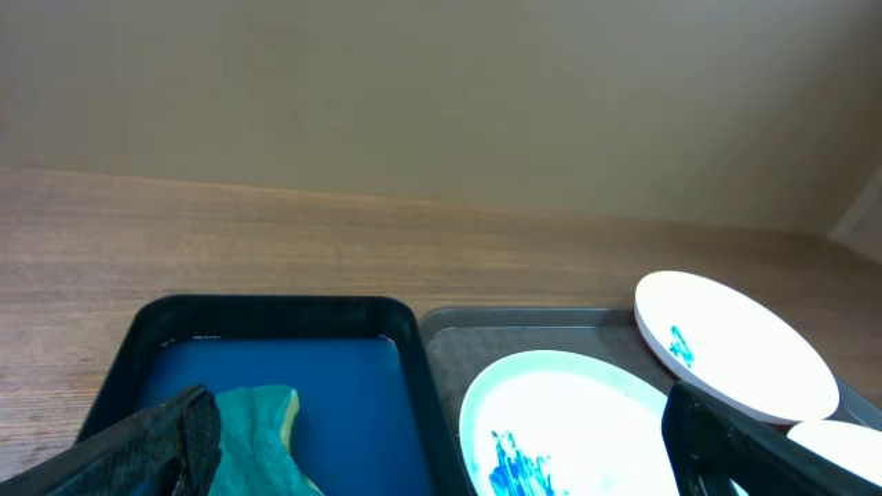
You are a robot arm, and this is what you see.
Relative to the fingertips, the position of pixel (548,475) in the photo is lower.
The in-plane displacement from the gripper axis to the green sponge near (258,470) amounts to 9.3 cm to the left and 13.0 cm down.
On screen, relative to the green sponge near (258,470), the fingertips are higher.
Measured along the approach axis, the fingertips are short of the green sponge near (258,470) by 8.3 cm.
